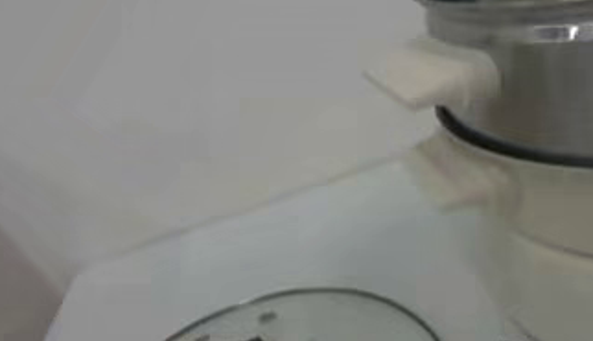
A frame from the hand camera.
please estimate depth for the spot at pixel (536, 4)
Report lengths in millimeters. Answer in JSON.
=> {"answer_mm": 244}
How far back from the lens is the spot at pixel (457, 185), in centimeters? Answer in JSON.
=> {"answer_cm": 32.2}
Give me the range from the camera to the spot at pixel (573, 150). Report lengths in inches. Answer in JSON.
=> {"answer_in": 10.4}
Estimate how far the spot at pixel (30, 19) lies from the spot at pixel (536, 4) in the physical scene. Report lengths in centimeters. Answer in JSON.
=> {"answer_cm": 50.5}
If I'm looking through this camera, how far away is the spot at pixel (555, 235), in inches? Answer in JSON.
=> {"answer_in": 12.0}
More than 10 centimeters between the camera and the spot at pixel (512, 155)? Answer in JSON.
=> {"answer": true}
